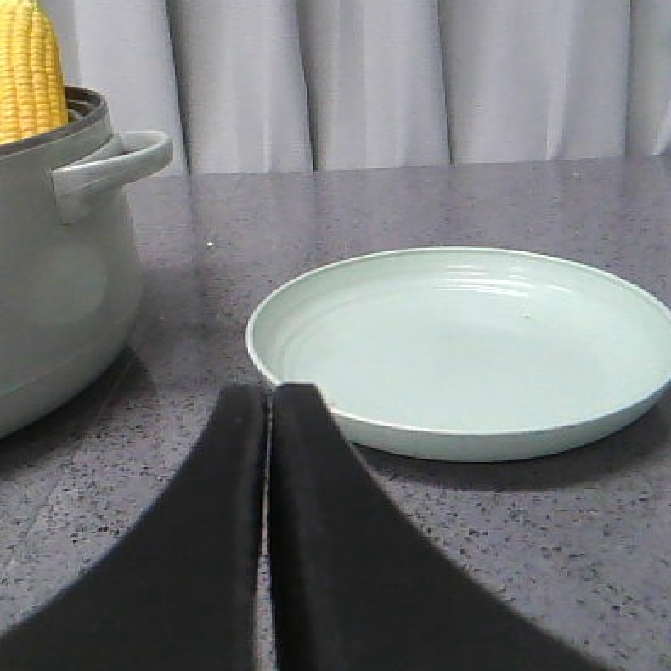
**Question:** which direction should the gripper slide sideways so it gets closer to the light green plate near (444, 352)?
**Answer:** right

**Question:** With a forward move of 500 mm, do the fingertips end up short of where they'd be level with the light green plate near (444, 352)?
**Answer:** no

